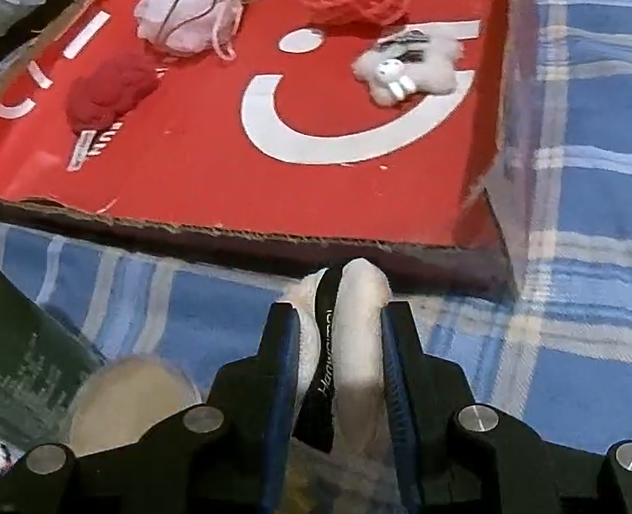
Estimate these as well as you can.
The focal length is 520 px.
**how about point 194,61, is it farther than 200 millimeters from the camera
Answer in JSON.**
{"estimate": true}

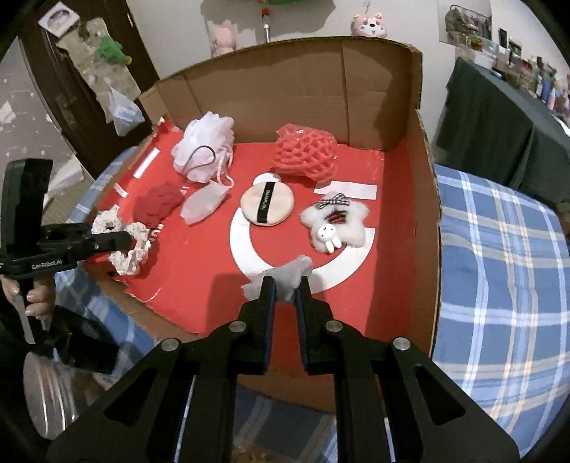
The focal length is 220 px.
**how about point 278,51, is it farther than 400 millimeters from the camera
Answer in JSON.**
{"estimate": false}

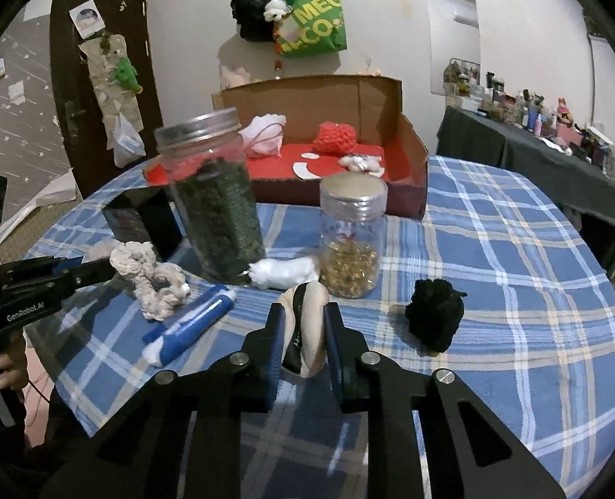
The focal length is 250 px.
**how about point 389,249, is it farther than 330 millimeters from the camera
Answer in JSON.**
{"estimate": false}

